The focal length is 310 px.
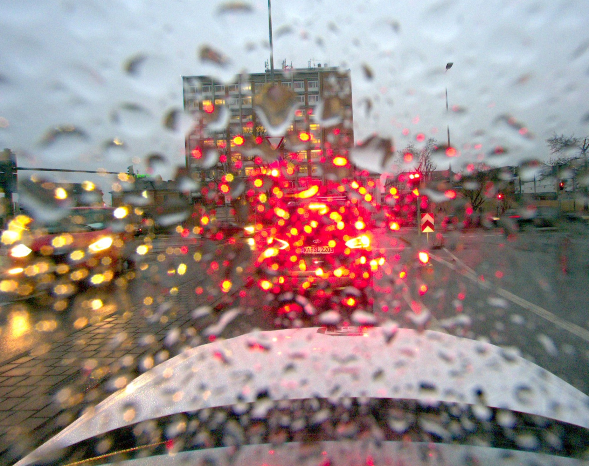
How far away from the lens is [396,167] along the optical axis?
1491 centimetres

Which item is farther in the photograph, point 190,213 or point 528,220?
point 190,213

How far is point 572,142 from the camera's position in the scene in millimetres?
39006

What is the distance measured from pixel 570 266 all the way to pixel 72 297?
1206 cm

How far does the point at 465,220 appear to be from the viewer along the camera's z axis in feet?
36.5

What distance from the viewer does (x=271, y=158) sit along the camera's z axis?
42.0 ft

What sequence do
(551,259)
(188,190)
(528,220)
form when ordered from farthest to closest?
(188,190) → (528,220) → (551,259)

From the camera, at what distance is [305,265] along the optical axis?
4.87 m

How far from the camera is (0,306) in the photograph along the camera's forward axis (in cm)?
729

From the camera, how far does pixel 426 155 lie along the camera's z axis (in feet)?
47.1

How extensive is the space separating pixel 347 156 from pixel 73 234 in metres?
73.0

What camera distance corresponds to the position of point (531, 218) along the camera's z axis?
15678 millimetres

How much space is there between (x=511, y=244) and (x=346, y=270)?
9422mm

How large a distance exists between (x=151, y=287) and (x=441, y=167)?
1299 cm

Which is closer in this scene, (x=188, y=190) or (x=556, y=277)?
(x=556, y=277)

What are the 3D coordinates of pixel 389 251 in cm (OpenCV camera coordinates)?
(392, 73, 1223)

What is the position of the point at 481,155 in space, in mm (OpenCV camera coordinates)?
(7098, -2866, 10565)

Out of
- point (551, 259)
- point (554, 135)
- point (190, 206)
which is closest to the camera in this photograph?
point (551, 259)

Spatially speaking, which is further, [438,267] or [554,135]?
[554,135]

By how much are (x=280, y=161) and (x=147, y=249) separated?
608 centimetres

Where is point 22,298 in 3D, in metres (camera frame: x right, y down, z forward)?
(-5.70, 1.34, 7.64)

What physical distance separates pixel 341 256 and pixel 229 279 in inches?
126

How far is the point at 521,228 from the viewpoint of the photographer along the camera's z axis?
15930mm
